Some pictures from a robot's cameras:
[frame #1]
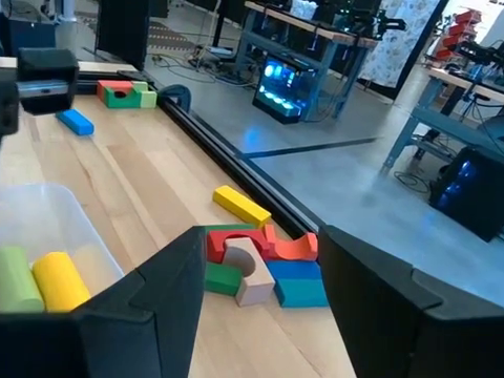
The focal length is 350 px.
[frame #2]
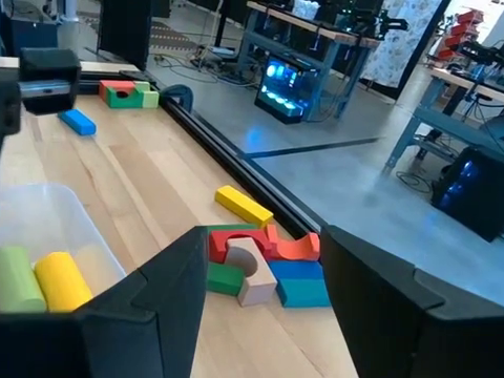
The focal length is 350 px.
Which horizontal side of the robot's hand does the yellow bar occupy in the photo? left
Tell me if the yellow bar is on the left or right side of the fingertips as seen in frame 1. left
